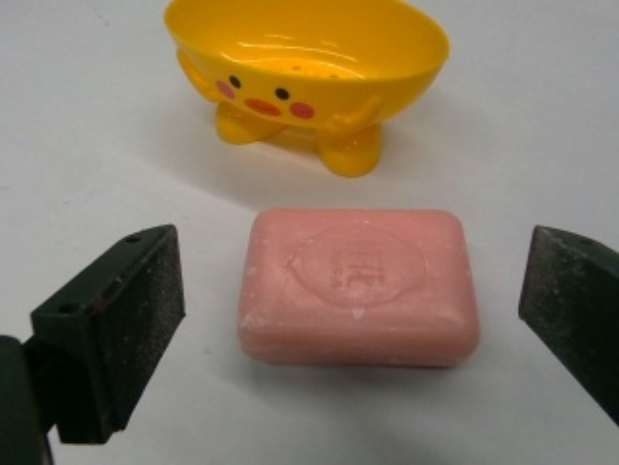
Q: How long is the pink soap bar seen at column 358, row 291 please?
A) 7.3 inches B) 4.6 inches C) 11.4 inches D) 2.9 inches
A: D)
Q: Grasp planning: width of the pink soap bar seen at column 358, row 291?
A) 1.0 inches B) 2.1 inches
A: B)
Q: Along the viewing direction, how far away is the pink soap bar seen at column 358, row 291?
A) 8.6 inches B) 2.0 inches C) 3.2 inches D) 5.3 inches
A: D)
